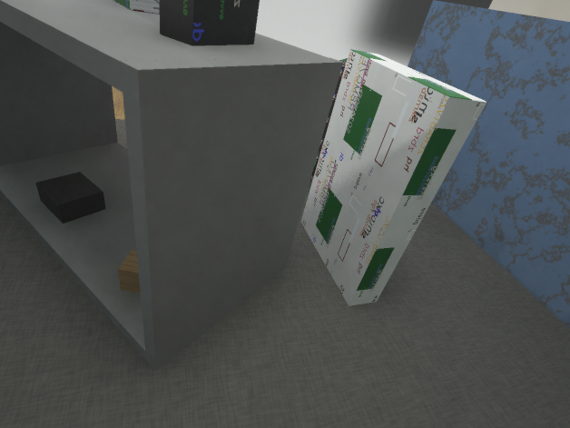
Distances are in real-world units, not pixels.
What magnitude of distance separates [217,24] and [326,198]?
13.08 inches

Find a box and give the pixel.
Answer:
[381, 168]

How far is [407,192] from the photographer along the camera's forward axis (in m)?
0.380

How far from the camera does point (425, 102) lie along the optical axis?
1.128 ft

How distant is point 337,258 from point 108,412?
354 millimetres

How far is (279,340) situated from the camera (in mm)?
425

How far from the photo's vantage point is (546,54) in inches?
25.76

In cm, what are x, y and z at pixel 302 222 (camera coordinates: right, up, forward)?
(3.6, -1.7, 64.4)

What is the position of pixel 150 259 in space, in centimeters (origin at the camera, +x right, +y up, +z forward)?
(-11.1, -3.7, 26.5)

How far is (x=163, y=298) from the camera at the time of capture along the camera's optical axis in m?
0.306

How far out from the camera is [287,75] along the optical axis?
0.288 metres

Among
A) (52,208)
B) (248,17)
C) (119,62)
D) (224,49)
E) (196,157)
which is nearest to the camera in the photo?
(119,62)

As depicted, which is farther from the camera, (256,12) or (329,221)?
(329,221)

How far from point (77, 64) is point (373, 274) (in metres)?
0.411

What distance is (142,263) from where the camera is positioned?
27.5cm

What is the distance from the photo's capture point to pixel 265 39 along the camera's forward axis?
14.89 inches

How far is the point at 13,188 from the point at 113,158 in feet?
0.594

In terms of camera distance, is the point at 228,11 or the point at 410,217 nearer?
the point at 228,11
